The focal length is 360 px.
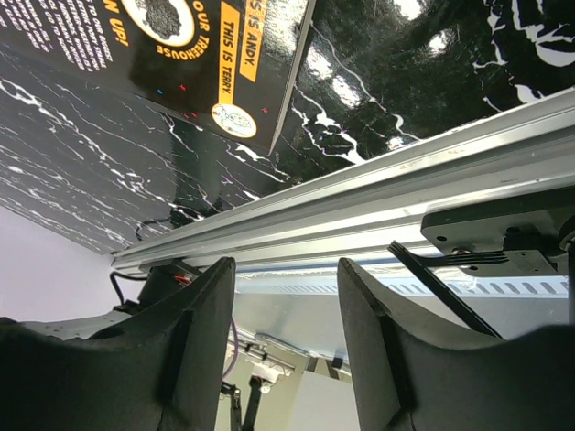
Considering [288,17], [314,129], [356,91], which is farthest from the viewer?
[314,129]

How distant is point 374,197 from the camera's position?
22.9 cm

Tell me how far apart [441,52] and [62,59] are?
0.583 feet

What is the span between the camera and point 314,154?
0.676 ft

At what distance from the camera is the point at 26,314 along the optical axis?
743 mm

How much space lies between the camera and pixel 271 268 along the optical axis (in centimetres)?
41.8

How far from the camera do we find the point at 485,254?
8.55 inches

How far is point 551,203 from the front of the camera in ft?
0.538

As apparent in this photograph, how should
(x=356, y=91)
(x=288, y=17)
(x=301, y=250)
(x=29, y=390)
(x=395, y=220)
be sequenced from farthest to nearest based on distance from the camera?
(x=301, y=250) > (x=395, y=220) > (x=356, y=91) > (x=288, y=17) > (x=29, y=390)

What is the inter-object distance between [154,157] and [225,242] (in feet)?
0.457

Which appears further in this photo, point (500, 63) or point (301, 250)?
point (301, 250)

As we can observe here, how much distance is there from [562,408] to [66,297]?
3.061ft

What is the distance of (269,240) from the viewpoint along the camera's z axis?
34.5 cm

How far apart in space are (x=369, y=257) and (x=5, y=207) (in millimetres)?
710

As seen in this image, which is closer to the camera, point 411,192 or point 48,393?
point 48,393

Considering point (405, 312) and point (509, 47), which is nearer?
point (405, 312)

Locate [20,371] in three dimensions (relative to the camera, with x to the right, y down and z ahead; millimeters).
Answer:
(-27, 16, 36)

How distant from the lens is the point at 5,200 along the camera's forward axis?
0.618 metres

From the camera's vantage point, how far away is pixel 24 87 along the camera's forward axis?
0.255 meters

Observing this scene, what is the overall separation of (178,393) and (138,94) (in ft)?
0.514

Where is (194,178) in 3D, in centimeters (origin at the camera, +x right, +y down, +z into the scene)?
(-7.4, -2.9, 28.8)

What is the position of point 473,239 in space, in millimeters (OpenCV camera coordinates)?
(108, 14, 207)

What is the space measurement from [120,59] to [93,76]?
0.030m
